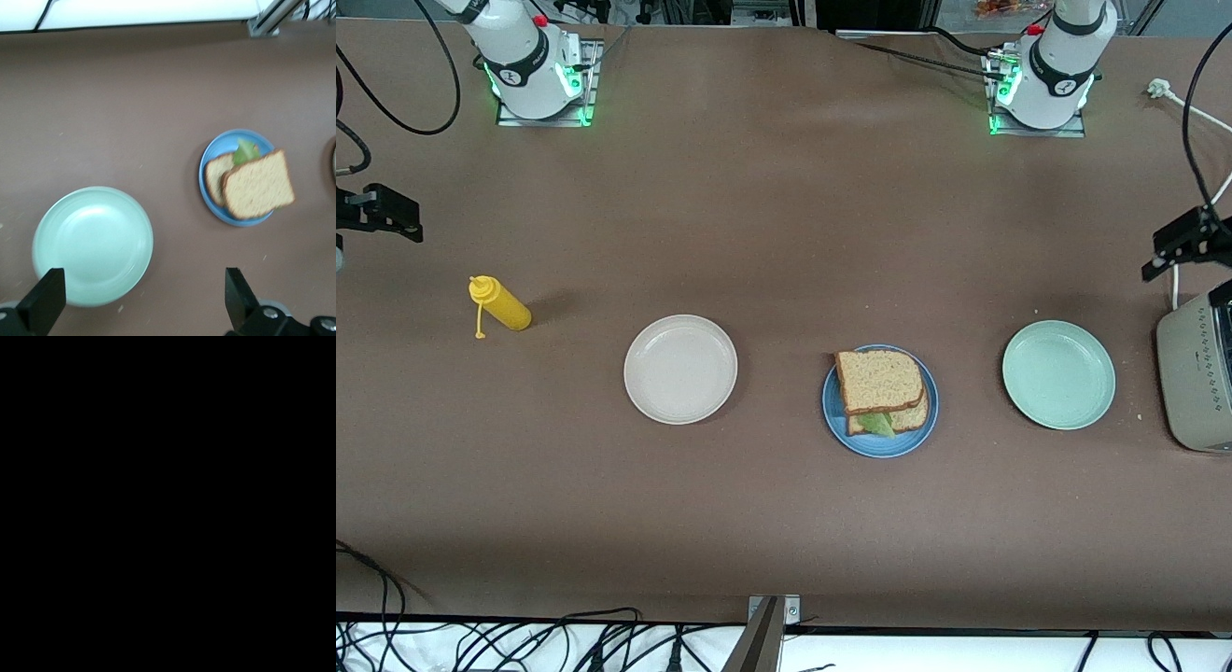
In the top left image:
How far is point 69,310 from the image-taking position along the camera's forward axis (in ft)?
1.507

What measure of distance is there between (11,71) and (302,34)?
2.263 ft

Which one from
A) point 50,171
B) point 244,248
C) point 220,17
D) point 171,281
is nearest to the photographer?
point 50,171

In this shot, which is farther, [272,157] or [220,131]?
[220,131]

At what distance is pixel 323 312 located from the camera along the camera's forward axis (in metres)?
0.605

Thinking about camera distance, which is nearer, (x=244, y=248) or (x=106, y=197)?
(x=106, y=197)

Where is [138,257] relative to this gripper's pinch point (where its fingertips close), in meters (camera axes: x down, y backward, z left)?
(0.099, -0.328, 0.040)

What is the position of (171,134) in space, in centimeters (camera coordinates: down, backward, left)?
(-6.8, -56.1, -0.6)

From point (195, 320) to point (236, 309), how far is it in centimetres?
45.7

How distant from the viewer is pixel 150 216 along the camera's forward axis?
0.524 m

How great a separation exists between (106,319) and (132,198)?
0.220m

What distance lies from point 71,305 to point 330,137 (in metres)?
0.692

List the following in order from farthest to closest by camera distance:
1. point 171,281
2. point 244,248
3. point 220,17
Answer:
point 220,17 → point 244,248 → point 171,281

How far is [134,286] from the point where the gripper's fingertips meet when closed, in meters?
0.347

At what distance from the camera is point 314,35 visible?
2.344 ft

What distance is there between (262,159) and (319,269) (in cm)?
31.0

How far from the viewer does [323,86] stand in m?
0.699

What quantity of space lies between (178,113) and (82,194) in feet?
0.842

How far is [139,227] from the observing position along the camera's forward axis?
1.638 feet

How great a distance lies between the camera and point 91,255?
476 mm

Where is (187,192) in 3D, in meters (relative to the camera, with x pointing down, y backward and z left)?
(0.051, -0.555, -0.040)

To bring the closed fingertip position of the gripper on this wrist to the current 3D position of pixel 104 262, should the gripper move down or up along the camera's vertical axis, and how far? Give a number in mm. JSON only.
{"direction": "down", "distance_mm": 106}

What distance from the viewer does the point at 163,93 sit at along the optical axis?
569 mm

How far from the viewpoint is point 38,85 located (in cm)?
49.7

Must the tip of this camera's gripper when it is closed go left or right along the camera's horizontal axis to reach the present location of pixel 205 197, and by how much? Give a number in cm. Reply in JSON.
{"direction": "right", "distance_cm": 8.8}

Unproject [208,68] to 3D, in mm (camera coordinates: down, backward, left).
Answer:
(-221, -609, -91)
